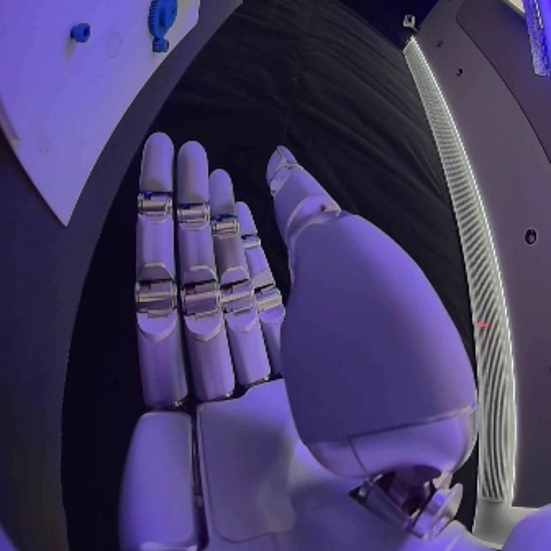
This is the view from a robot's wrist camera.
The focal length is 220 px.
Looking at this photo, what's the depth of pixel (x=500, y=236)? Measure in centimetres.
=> I'd estimate 89.9 centimetres.
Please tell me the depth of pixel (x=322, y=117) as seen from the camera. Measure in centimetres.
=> Estimated at 96.8 centimetres.
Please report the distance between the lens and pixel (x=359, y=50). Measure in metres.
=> Estimated at 1.418 metres.
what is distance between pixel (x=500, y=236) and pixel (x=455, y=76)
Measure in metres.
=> 1.424 metres
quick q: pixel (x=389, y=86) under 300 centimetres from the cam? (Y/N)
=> Y.
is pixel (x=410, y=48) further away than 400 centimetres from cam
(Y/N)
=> N.
